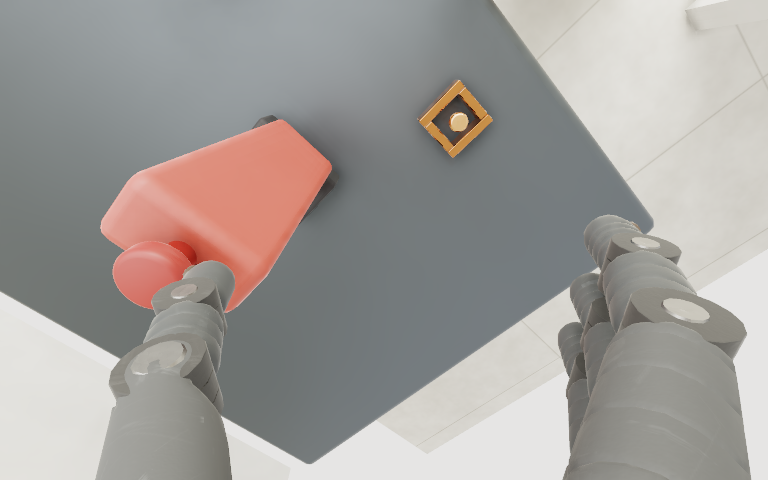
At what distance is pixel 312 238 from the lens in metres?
0.554

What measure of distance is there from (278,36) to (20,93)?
14.53 inches

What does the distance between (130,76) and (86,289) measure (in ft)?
1.276

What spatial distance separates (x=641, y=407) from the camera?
47 millimetres

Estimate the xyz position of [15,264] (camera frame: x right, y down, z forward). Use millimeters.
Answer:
(-631, 42, 579)

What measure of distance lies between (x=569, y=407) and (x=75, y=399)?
87.63 inches

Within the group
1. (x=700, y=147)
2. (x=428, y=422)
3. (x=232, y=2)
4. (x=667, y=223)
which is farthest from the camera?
(x=428, y=422)

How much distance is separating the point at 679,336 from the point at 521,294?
57.7 cm

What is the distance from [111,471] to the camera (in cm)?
6.1

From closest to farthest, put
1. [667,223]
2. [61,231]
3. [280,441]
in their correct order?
[61,231], [280,441], [667,223]

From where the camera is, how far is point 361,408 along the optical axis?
0.726 meters

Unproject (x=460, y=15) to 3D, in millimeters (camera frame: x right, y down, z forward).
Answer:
(95, -279, 421)

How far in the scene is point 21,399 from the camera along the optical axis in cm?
146.0

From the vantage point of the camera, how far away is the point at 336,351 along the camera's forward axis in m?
0.658

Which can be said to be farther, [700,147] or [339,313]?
[700,147]

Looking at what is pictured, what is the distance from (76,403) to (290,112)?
1959 millimetres

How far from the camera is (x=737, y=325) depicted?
61 millimetres

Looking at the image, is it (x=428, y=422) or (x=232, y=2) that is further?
(x=428, y=422)

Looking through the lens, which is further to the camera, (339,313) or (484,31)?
(339,313)

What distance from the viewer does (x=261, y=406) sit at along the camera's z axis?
0.726 m

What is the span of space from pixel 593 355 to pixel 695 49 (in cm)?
157.5

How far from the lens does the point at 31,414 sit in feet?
4.762

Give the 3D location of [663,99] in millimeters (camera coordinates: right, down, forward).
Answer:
(987, -496, 1195)
